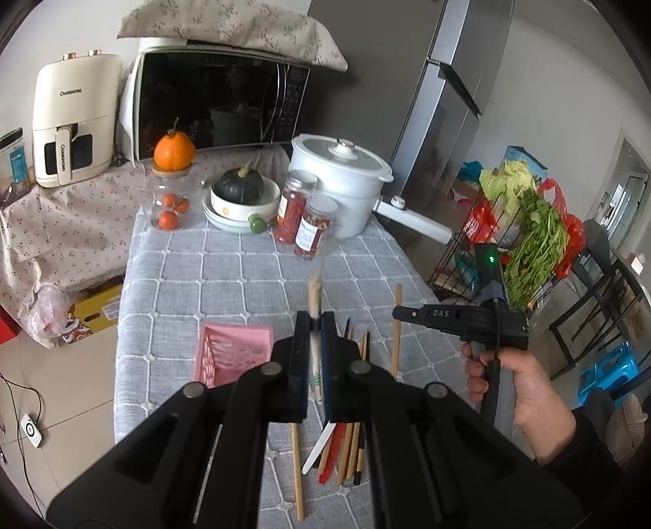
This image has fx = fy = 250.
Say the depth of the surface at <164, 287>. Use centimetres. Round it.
35 centimetres
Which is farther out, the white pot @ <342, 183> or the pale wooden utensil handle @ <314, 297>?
the white pot
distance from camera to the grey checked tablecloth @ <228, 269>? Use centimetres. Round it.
42 centimetres
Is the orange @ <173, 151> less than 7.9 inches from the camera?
no
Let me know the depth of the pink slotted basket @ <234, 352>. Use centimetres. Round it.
26 centimetres
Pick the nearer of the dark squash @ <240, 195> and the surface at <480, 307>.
the surface at <480, 307>
